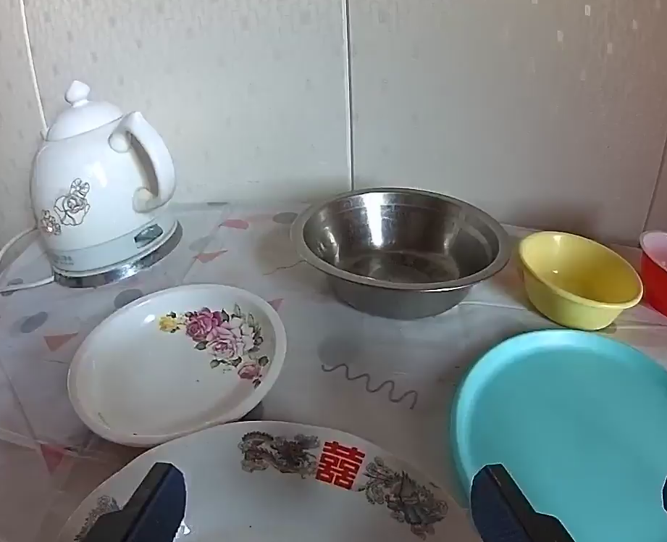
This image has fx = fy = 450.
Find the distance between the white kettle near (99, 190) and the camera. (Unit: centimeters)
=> 36.4
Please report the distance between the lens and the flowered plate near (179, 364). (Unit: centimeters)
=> 30.1
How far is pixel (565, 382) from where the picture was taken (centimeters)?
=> 27.7
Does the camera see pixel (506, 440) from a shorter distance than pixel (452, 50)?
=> yes
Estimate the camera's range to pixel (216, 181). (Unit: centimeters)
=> 52.4
